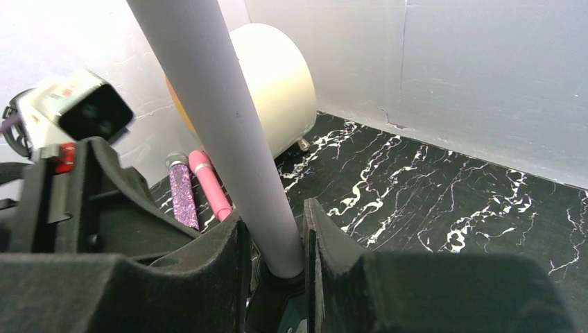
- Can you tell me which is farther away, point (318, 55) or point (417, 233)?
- point (318, 55)
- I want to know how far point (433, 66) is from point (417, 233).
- Best guess: 28.3 cm.
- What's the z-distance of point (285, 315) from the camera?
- About 12.5 cm.
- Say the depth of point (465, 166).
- About 51.4 cm from the camera.
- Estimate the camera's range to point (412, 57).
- About 52.5 cm.
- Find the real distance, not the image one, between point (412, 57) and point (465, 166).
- It comes to 21.1 cm.
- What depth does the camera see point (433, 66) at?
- Approximately 50.9 cm.
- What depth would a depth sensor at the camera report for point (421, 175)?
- It's 52.2 cm away.
